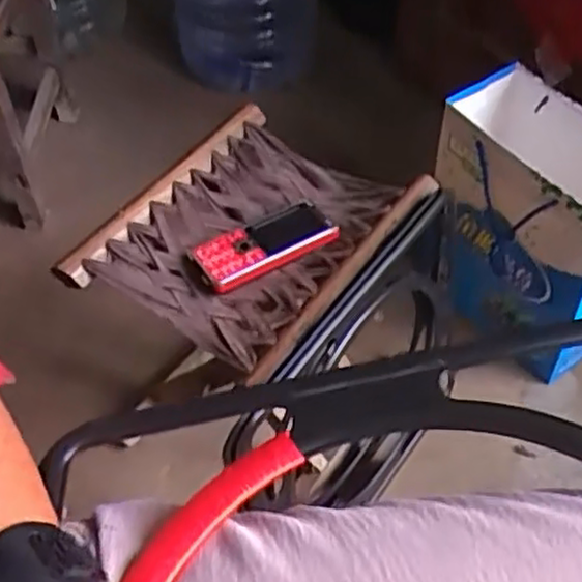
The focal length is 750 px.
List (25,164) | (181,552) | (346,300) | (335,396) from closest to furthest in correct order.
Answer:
(181,552), (335,396), (346,300), (25,164)

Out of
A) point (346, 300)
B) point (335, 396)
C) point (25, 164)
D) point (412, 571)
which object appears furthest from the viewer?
point (25, 164)

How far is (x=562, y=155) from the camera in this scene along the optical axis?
2.857ft

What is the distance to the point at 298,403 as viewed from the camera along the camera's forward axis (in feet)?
1.226

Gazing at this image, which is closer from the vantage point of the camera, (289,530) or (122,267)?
(289,530)

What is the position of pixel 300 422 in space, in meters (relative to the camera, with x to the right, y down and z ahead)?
(0.005, 0.063, 0.365)

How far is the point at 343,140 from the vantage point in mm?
1411

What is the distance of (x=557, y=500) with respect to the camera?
0.317 meters

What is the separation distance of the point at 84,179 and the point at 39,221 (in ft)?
0.895

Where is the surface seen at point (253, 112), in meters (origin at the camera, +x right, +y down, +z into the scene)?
(-0.040, -0.192, 0.810)

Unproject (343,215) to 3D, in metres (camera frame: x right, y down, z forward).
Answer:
(0.050, -0.072, 0.716)

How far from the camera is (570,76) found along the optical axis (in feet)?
3.240

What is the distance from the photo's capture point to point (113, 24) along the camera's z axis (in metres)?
1.413

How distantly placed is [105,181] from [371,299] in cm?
90.1

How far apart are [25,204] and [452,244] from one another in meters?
0.634

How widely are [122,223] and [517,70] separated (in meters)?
0.494

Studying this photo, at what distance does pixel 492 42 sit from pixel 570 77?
0.195m

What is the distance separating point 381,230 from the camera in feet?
2.264

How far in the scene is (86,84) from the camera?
1.409 metres

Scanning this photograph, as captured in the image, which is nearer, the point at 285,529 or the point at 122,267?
the point at 285,529

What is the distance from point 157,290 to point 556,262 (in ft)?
1.425

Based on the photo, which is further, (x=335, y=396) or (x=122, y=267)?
(x=122, y=267)

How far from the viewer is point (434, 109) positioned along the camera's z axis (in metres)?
1.391
